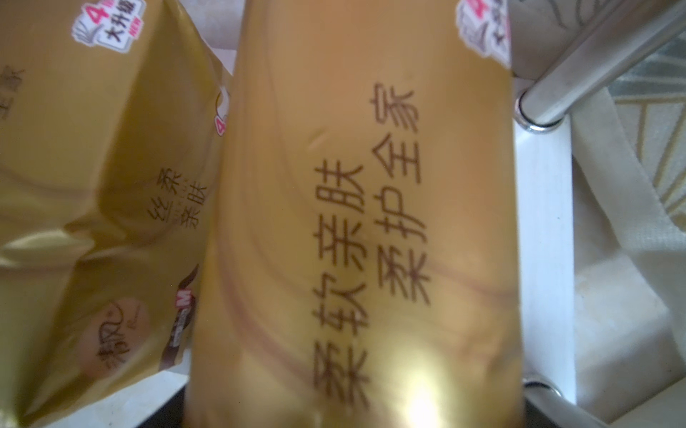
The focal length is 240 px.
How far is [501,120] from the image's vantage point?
6.0 cm

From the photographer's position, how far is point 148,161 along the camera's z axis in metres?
0.099

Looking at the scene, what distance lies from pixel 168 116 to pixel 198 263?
7.0cm

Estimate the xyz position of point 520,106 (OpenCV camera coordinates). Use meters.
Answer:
(0.109, -0.061, 0.151)

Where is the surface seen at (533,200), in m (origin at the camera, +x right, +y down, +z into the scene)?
(0.109, -0.006, 0.140)

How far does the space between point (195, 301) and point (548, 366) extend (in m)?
0.188

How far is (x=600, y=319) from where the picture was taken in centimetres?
18.4

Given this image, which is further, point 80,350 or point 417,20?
point 80,350

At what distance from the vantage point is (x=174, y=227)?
114 millimetres

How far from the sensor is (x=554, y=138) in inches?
5.77

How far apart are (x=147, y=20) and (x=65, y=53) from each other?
0.030m

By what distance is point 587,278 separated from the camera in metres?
0.190

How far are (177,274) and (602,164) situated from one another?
0.234 m

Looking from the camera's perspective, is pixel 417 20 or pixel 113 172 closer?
pixel 417 20

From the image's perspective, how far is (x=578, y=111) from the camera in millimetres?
140

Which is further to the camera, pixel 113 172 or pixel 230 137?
pixel 113 172

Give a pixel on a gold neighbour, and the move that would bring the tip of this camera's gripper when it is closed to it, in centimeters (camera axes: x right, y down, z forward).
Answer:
(110,185), offset (-8.5, -5.9, -0.8)

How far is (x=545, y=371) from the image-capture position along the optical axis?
12.3 centimetres
